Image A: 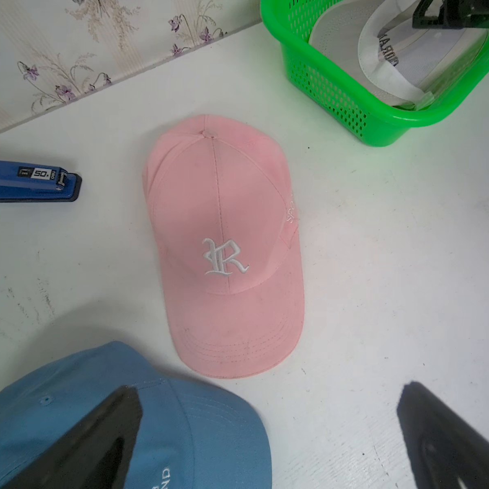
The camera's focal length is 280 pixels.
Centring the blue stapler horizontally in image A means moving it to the right.
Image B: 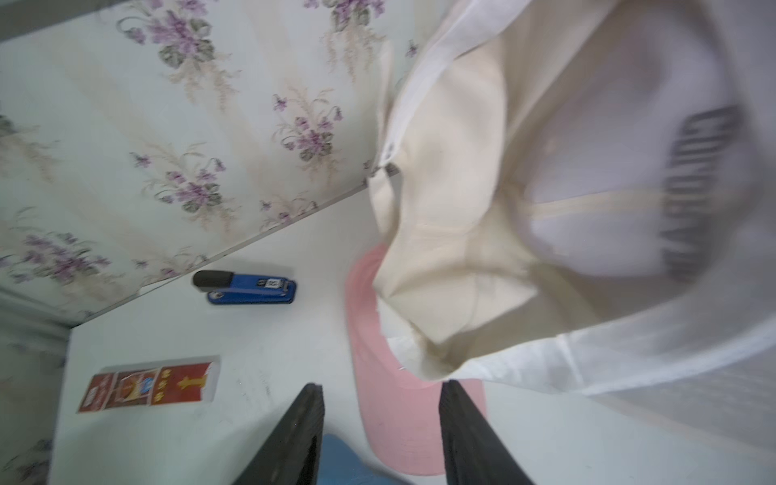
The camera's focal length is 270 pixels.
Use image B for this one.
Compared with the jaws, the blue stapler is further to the left in the image.
